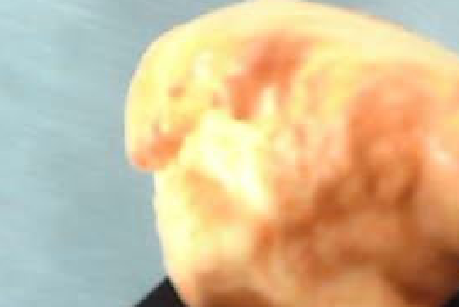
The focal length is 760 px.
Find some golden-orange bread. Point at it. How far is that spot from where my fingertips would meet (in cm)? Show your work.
Where the fingertips would meet: pixel (314, 250), depth ≈ 12.3 cm
Golden-orange bread: pixel (329, 190), depth ≈ 7.8 cm
Ahead = object depth − fingertip depth = 7.8 − 12.3 = -4.5 cm
Right of the fingertips ≈ 0.1 cm
Down from the fingertips ≈ -1.7 cm
Total distance = √(ahead² + right² + down²) = √((-4.5)² + 0.1² + (-1.7)²) = 4.8 cm
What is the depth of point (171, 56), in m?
0.089
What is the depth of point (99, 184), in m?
0.325
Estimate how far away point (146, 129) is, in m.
0.087
